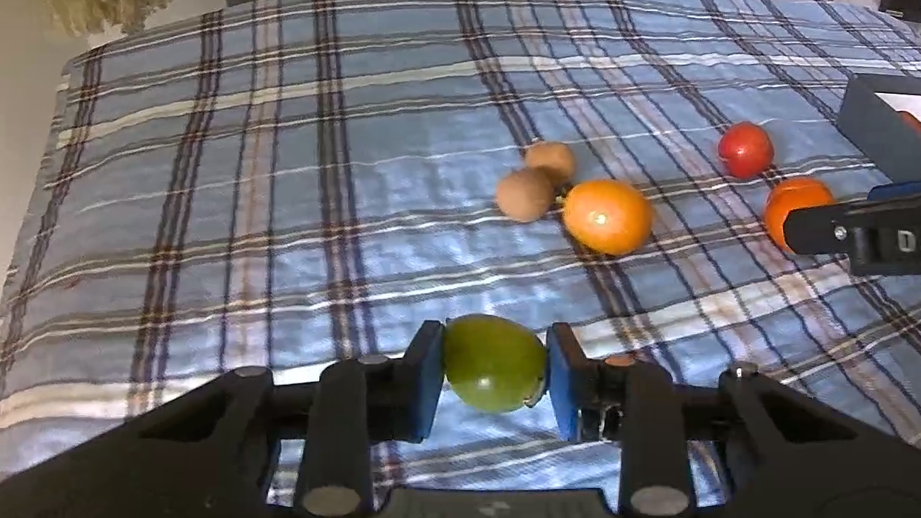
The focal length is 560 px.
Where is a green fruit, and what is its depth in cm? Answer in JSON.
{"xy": [495, 365], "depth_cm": 14.1}
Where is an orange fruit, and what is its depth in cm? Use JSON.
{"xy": [607, 213], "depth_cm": 22.8}
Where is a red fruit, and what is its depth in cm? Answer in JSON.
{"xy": [748, 149], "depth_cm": 27.4}
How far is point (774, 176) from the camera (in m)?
0.288
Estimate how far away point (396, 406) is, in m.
0.100
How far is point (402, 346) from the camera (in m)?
0.201
